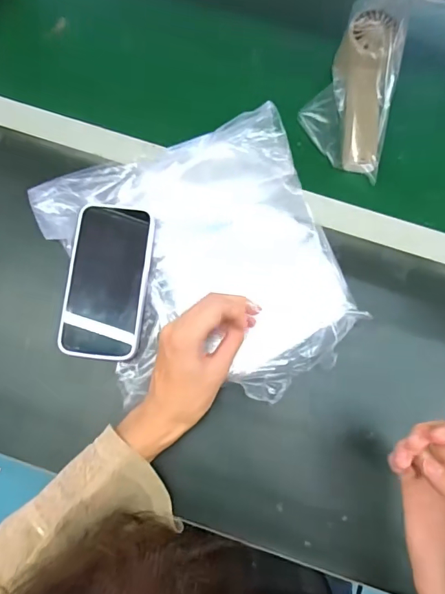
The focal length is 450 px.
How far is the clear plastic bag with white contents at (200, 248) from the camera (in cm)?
43.5
